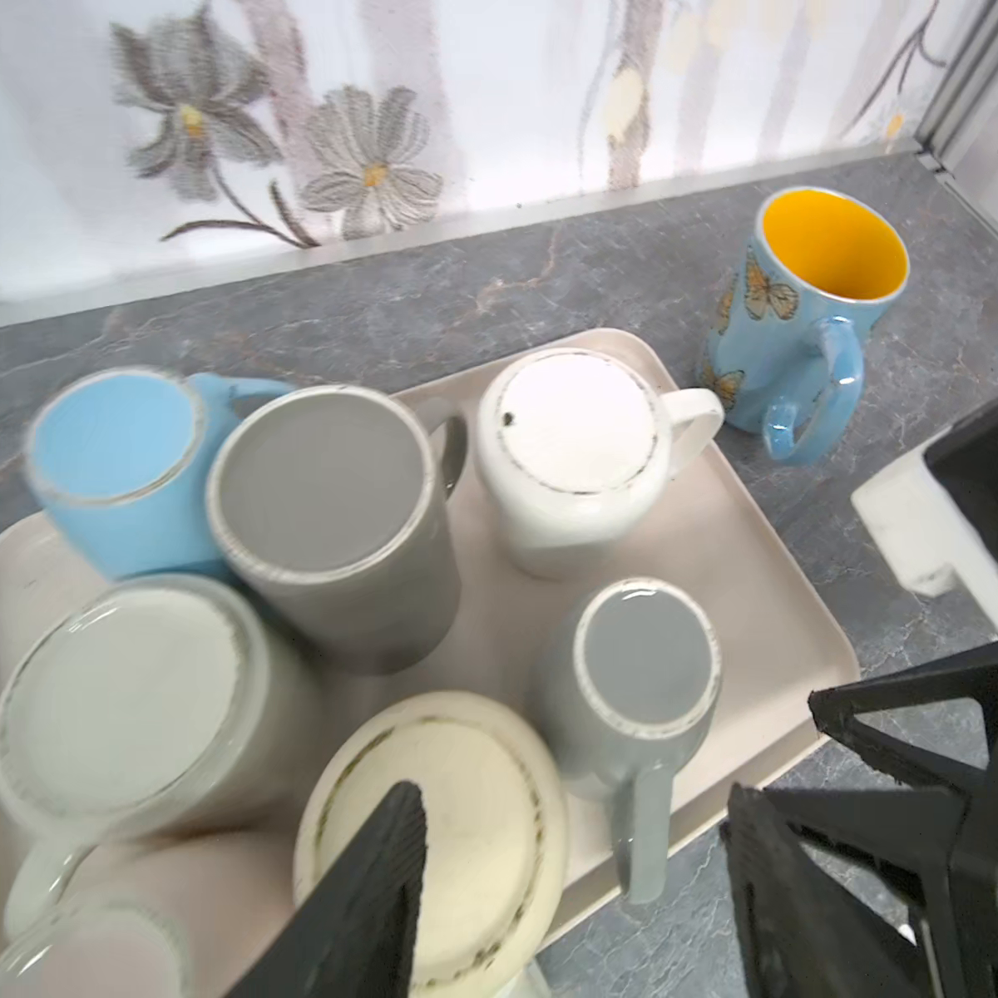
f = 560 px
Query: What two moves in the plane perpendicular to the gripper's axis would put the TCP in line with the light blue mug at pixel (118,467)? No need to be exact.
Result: left by 16 cm; up by 1 cm
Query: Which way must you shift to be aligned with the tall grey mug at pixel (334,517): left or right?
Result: left
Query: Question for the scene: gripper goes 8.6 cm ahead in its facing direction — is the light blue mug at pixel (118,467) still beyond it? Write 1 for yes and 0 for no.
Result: 1
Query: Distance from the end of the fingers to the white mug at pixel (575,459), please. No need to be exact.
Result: 16 cm
